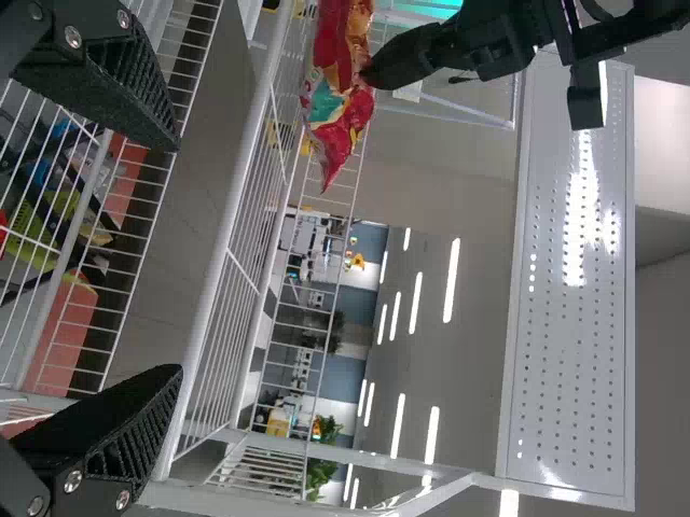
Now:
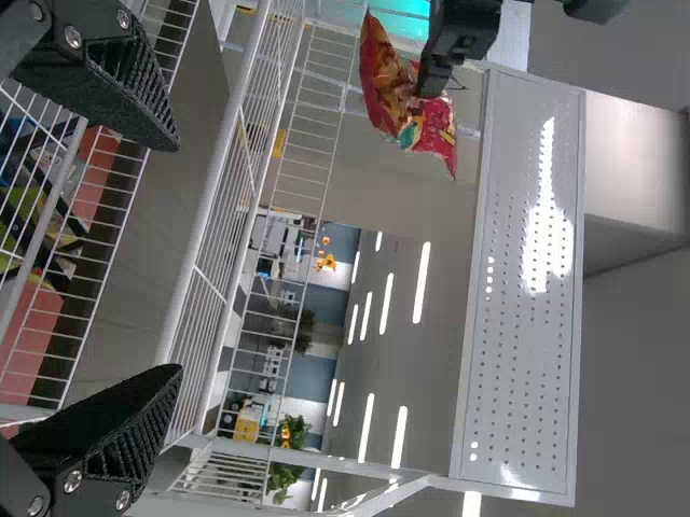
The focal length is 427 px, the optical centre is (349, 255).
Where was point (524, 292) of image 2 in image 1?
[571, 280]
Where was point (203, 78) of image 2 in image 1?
[231, 71]
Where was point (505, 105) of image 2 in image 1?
[544, 84]
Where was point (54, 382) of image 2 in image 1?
[91, 375]
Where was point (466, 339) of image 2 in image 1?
[509, 330]
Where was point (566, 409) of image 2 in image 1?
[621, 407]
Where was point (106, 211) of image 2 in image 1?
[138, 204]
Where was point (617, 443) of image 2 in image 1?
[666, 446]
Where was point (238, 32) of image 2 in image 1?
[263, 31]
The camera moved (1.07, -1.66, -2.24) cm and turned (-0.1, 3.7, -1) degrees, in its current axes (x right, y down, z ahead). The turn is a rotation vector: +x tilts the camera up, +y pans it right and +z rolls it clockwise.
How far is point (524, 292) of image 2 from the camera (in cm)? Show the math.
Match in image 1: (571, 280)
Lens distortion: small
With the camera's turn undone = (571, 280) rotated by (0.1, -3.7, 1) degrees = (537, 282)
Disparity in x = 537 - 524 = 13 px
Pixels from centre = 537 - 349 = 188 px
Depth = (focal length · move right - pixels from centre · move ahead) / disparity = (427 · 1.07 - 188 · (-2.24)) / 13 = (456.89 - (-421.12)) / 13 = 878.01 / 13 = 67.5 cm
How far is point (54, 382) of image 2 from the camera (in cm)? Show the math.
Match in image 1: (91, 375)
Lens distortion: small
With the camera's turn undone = (91, 375) rotated by (0.1, -3.7, 1) degrees = (50, 374)
Disparity in y = 374 - 382 = -8 px, too small to triangulate
Depth by eye ≈ 54.0 cm
